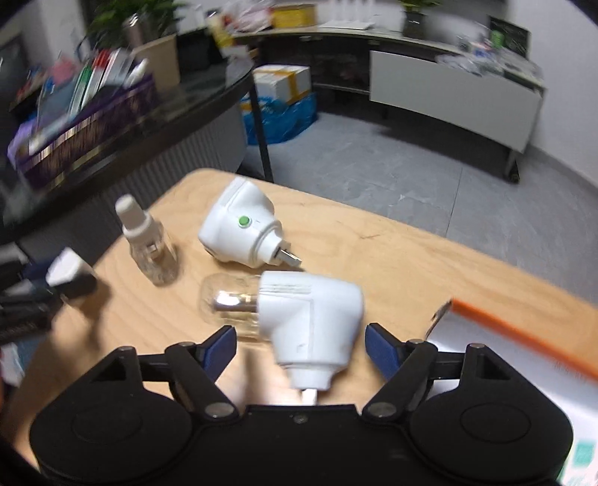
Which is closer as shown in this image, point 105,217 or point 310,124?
point 105,217

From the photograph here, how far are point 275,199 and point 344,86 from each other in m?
1.046

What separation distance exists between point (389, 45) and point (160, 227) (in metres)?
1.060

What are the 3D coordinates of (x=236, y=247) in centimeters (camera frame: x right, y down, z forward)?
(-4.5, -1.1, 18.9)

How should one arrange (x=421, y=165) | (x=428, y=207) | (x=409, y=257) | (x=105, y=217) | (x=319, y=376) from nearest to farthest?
(x=319, y=376) < (x=409, y=257) < (x=105, y=217) < (x=428, y=207) < (x=421, y=165)

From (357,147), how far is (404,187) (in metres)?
0.281

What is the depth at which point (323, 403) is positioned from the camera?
0.153 m

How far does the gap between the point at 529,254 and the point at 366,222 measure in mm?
781

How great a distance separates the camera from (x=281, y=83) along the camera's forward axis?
35.08 inches

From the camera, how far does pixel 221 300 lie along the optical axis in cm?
15.7

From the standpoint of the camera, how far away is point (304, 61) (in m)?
1.003

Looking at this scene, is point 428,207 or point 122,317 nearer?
point 122,317

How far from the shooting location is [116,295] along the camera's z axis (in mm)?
211

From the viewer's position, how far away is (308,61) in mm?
996

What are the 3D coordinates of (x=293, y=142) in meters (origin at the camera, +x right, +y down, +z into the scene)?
(-0.036, -0.487, 1.050)

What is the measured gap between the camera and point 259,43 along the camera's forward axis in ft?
3.268

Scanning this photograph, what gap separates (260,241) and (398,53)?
3.384 ft

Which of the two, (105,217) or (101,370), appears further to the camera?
(105,217)

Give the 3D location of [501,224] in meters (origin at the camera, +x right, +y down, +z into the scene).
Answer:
(0.650, -0.126, 0.735)

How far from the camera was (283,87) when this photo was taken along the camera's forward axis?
91.1 cm

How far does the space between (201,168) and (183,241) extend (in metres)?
0.270

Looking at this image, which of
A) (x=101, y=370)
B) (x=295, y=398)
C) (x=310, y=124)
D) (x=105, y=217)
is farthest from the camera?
(x=310, y=124)

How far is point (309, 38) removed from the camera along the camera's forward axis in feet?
2.900
